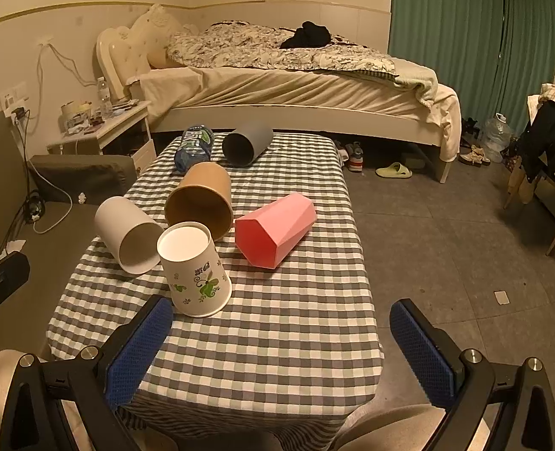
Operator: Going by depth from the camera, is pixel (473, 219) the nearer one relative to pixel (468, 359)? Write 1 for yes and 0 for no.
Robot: 0
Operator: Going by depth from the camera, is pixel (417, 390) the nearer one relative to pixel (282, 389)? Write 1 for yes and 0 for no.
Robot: 0
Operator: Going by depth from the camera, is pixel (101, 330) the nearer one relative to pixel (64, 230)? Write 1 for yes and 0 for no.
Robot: 1
